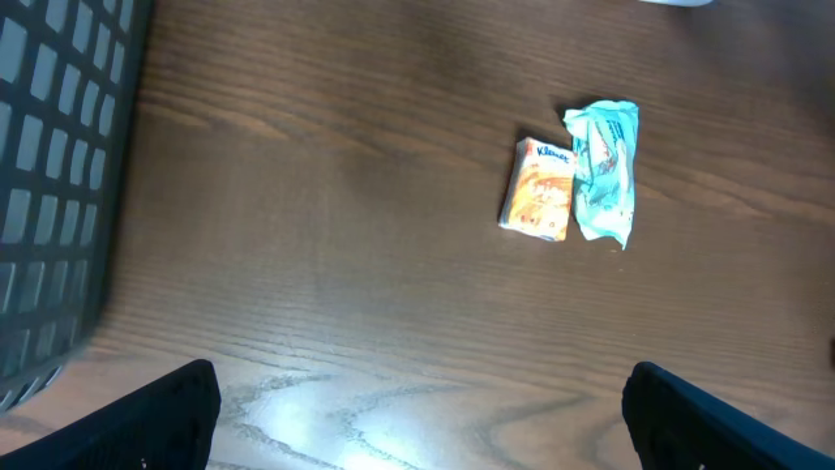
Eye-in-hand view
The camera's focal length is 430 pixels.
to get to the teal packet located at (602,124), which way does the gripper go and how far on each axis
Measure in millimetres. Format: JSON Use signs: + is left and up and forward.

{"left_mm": -145, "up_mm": 3, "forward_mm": 272}

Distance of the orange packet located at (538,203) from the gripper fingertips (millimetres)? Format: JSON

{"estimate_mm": 262}

